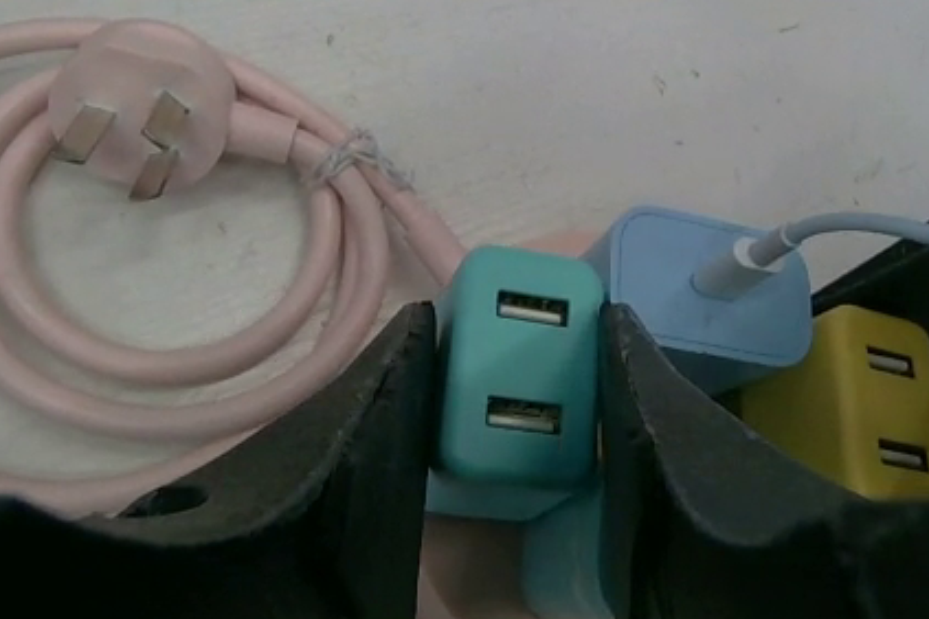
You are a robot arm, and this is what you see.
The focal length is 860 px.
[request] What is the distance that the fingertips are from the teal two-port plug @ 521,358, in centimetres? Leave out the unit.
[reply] 1.1
